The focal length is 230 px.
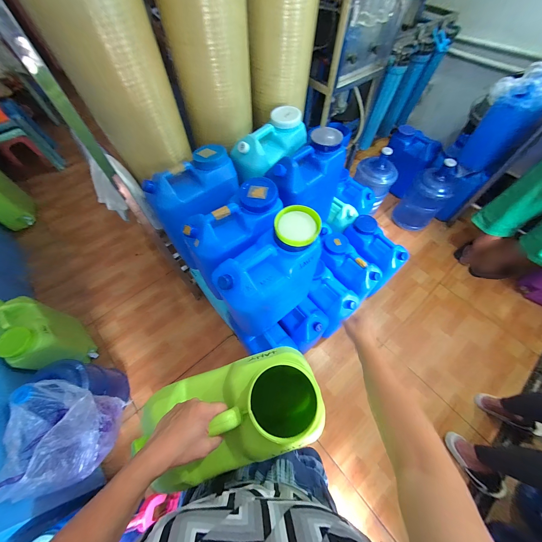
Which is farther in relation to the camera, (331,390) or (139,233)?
(139,233)

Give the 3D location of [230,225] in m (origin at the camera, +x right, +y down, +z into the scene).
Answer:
(-0.123, -0.139, 0.713)

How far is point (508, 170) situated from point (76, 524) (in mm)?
2291

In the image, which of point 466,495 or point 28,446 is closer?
point 466,495

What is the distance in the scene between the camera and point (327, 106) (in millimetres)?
1121

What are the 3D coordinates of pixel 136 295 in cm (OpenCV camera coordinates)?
(-90.7, 16.7, 157.3)

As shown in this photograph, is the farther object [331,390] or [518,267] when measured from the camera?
[518,267]

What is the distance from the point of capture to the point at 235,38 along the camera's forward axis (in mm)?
747

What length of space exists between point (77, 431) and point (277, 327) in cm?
76.4

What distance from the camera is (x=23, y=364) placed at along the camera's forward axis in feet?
3.261

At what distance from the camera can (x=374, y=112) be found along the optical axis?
1.625m

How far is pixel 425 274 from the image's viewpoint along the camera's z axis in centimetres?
160.2

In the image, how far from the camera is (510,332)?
4.759ft

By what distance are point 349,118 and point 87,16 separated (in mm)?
2104

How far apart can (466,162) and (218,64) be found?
5.360 feet

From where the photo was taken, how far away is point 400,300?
60.66 inches

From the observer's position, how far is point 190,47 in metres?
0.739

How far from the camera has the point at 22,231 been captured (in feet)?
5.846

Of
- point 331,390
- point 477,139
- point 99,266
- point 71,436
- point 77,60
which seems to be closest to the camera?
point 77,60

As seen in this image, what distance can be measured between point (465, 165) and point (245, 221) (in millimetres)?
1678

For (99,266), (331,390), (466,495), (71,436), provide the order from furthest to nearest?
(99,266), (331,390), (71,436), (466,495)

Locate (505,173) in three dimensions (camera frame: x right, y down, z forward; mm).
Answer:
(1494, -623, 1484)

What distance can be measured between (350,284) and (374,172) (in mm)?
949
